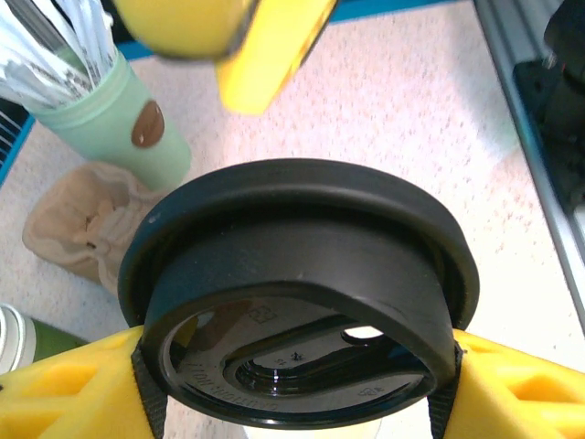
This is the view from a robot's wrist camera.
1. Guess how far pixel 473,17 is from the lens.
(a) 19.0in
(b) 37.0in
a
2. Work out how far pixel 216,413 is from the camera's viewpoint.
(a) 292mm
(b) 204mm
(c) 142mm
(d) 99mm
d
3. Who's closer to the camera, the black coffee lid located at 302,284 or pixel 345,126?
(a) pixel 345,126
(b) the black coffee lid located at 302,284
b
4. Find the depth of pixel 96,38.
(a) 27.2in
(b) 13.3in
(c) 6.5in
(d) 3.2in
b
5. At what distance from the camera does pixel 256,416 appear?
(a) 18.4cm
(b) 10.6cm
b
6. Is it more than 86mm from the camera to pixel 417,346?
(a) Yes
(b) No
b
